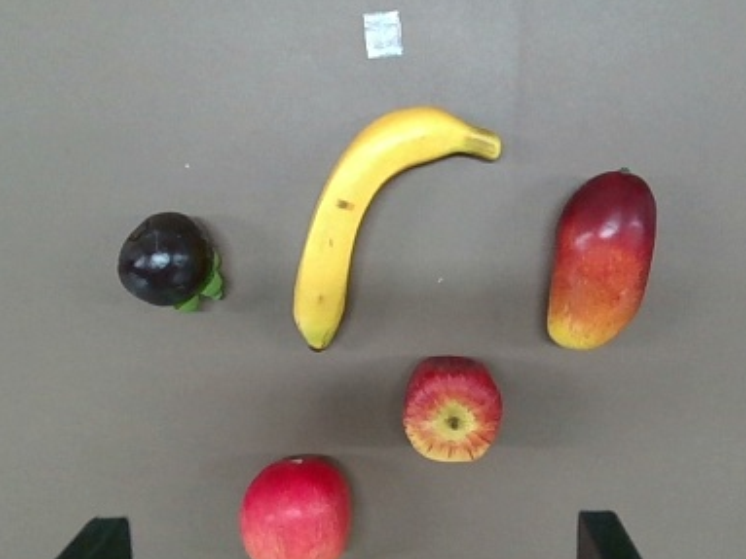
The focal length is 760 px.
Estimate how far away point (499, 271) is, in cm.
53.4
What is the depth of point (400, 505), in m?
0.56
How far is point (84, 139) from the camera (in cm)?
52.7
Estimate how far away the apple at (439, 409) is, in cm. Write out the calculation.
Physical size: about 6.3 cm
Endpoints: (404, 409), (501, 409)
Apparent size = 501 - 404 = 97 px
Depth = focal length * physical size / apparent size = 760 * 6.3 / 97 = 49.4 cm
